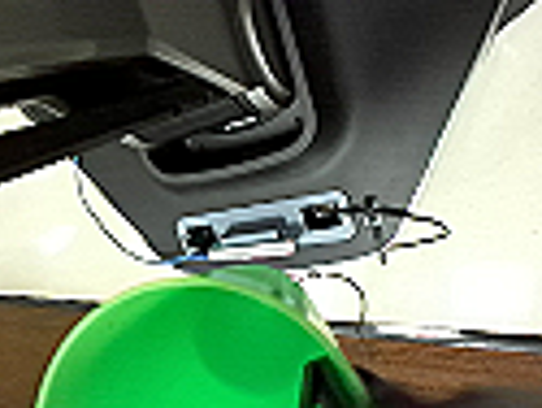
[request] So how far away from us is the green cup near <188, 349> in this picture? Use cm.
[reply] roughly 17.3 centimetres
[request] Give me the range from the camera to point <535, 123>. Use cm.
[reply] roughly 59.0 centimetres
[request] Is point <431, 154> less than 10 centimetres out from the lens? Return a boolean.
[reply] false
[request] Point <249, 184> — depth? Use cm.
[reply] roughly 43.5 centimetres
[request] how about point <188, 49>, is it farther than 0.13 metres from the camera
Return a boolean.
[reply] true
